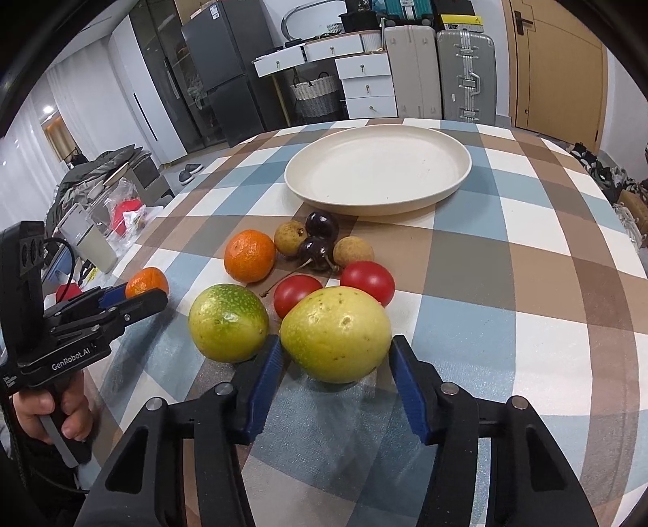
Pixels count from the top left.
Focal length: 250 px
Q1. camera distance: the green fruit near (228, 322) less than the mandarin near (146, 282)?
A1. yes

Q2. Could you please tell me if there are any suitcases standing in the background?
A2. Yes, there are suitcases standing in the background.

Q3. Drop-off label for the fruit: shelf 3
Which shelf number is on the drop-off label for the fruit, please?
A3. Shelf 3

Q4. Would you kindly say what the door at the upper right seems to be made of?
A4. It seems to be made of wood.

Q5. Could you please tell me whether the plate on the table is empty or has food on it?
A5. The plate is empty.

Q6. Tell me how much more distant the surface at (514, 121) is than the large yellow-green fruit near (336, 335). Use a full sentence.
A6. Along the optical axis, the surface at (514, 121) lies beyond the large yellow-green fruit near (336, 335) by 1139 mm.

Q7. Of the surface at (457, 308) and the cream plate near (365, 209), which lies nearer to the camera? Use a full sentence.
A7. Looking at the surface at (457, 308) and the cream plate near (365, 209), what sits nearer the lens is the surface at (457, 308).

